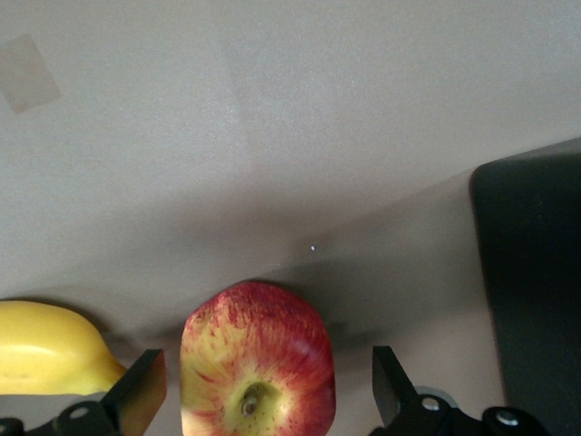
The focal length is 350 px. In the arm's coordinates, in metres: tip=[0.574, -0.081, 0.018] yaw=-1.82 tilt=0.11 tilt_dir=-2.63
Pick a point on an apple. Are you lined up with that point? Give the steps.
Apple: at (256, 363)
Going straight down, the gripper lands at: (271, 355)
Offset right in the picture ≈ -0.006 m
Offset up in the picture ≈ 0.014 m, ignoring height (the point only appears below the landing spot because of the viewpoint)
Picture right, in the arm's axes = (cos(yaw), sin(yaw)) = (cos(-1.82), sin(-1.82)) = (-0.247, -0.969)
Picture up, in the arm's axes = (-sin(yaw), cos(yaw)) = (0.969, -0.247)
Move = offset right * picture right + offset up * picture up = -0.006 * (-0.247, -0.969) + 0.014 * (0.969, -0.247) = (0.015, 0.002) m
New position = tip + move = (0.574, -0.081) + (0.015, 0.002) = (0.589, -0.079) m
Length of the move = sqrt(0.015^2 + 0.002^2) = 0.015 m
Lined up (within 0.02 m)? 0.015 < 0.02, so yes
